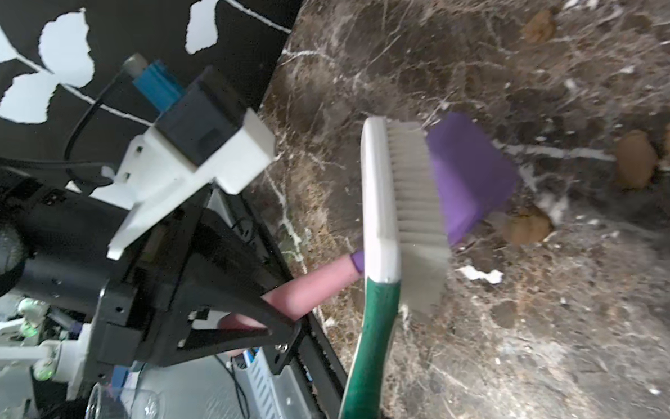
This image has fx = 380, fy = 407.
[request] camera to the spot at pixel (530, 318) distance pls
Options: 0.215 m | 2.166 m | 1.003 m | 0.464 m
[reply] 0.215 m
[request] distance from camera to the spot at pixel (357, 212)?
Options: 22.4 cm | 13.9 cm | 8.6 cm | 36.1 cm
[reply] 36.1 cm
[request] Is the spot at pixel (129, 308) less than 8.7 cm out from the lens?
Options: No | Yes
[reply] No
